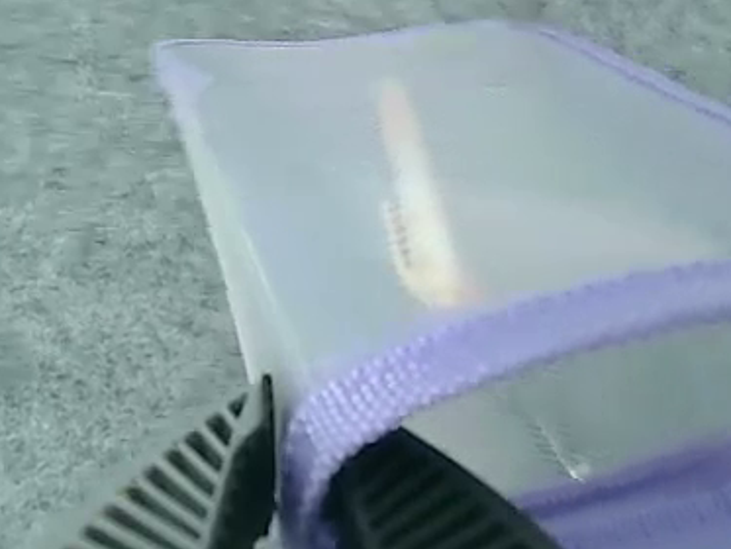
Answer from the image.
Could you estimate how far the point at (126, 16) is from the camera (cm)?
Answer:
around 30.2 centimeters
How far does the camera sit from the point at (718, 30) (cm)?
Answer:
around 30.4 centimeters
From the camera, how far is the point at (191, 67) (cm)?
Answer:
around 28.5 centimeters
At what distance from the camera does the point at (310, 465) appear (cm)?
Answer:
around 11.0 centimeters
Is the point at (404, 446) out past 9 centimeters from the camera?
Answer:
yes
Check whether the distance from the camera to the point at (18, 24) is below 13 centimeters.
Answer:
no
